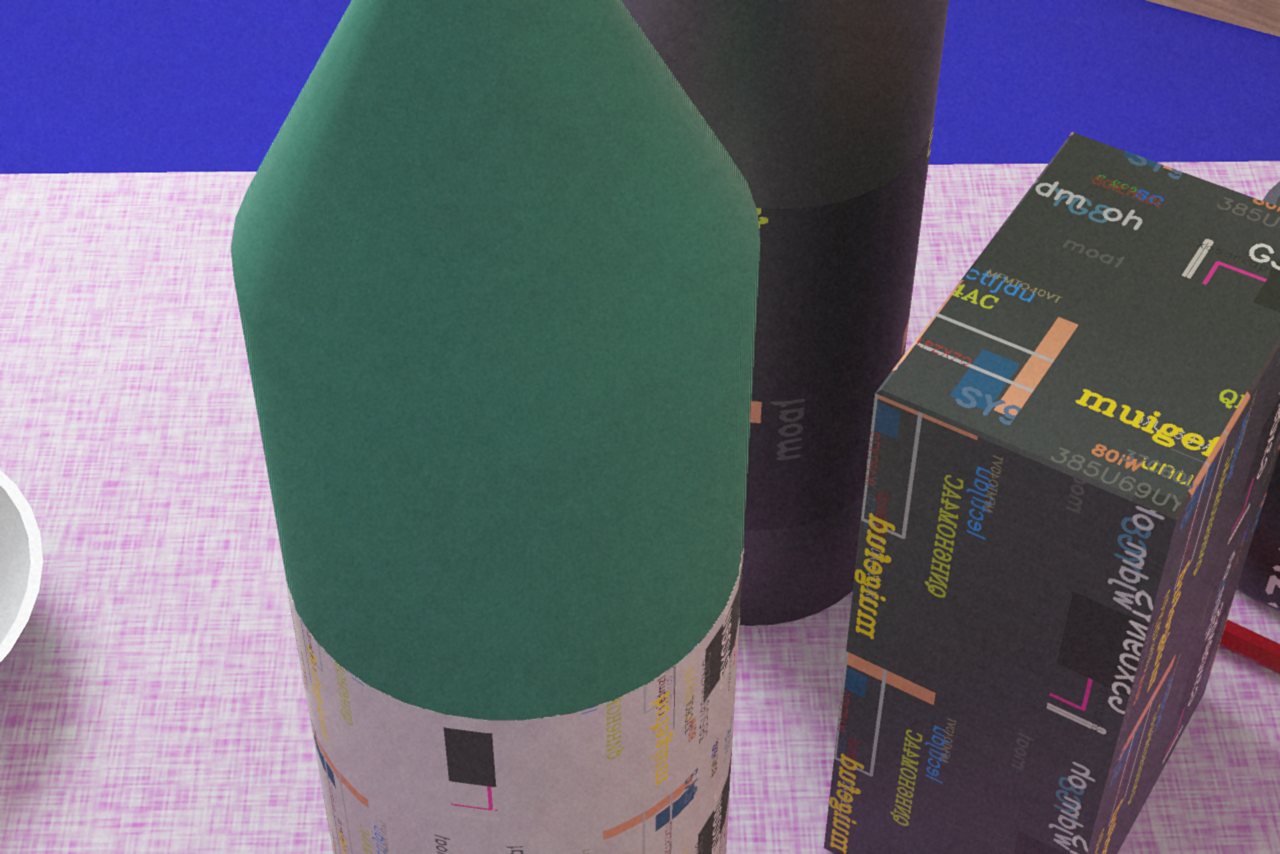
Prompt: Out of the spot at column 1261, row 535 and the box at column 1059, row 515, which one is the farther away? Use a full sentence.
Response: Out of the spot at column 1261, row 535 and the box at column 1059, row 515, the one further from the camera is the spot at column 1261, row 535.

Prompt: how far away is the spot at column 1073, row 165 from the camera in this shot
Give it in cm. Use a full sentence.
Response: The distance from the camera to the spot at column 1073, row 165 is 49.1 cm.

Prompt: What's the camera depth reading for the spot at column 903, row 653 in cm? Use a full sentence.
Response: Relative to the camera, the spot at column 903, row 653 sits at a depth of 49.3 cm.

Prompt: Is the spot at column 609, row 134 less than 20 cm away from where the picture was taken? (Y/N)
Response: N

Prompt: What depth does the camera see the spot at column 954, row 472 at in cm? Use a full sentence.
Response: The spot at column 954, row 472 appears at a camera distance of 44.6 cm.

Prompt: i need the depth for the spot at column 1251, row 595
Give it in cm. Use a full sentence.
Response: The distance between the lens and the spot at column 1251, row 595 is 61.3 cm.

Prompt: I'd like the distance from the camera to the spot at column 1202, row 55. Give it in cm. Use a full sentence.
Response: The spot at column 1202, row 55 sits 182.2 cm from the camera.

